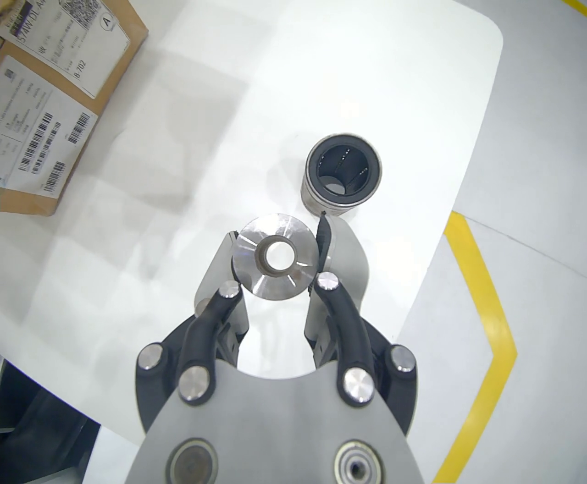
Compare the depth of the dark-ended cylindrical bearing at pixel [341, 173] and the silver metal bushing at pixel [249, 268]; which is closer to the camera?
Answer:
The silver metal bushing.
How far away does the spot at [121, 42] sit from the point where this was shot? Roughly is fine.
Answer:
Around 21 centimeters.
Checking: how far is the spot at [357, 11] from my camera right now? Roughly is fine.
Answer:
Around 22 centimeters.
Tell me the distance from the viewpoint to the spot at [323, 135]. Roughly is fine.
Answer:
Around 22 centimeters.
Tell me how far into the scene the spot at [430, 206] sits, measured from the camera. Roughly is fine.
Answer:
Around 21 centimeters.
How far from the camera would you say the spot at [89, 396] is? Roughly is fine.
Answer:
Around 22 centimeters.
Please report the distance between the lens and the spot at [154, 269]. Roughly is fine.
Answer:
Around 22 centimeters.
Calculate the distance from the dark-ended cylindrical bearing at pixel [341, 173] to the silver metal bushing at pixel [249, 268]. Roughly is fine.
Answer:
Around 13 centimeters.
